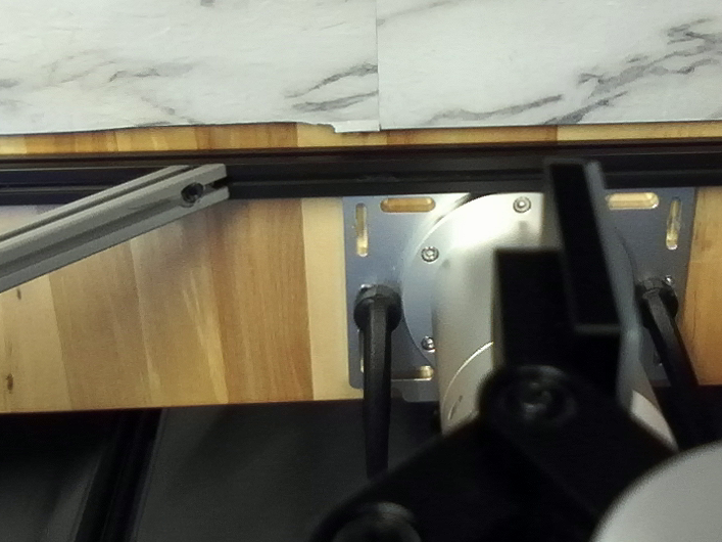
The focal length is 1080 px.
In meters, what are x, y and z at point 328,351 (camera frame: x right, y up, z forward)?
(-0.017, -0.044, 0.612)

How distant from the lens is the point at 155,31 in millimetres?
515

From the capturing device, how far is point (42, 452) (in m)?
1.06

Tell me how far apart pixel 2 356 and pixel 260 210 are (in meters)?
0.17

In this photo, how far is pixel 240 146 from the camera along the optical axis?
1.787 feet

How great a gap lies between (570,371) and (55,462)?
1001 millimetres

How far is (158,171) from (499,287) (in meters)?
0.42

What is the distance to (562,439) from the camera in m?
0.10

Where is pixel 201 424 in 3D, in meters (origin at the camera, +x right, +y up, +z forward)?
(-0.156, -0.151, 1.099)

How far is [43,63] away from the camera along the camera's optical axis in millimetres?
523

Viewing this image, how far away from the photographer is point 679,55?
51.7cm

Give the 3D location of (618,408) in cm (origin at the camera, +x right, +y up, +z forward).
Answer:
(2.5, -1.3, 10.3)

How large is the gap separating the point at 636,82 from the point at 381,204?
0.473 ft

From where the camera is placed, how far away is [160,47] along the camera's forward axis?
1.702 ft

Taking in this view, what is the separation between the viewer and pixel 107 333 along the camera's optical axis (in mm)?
607

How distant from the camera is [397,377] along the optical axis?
1.965 ft

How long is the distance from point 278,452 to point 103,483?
160 millimetres

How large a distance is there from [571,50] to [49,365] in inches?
13.14
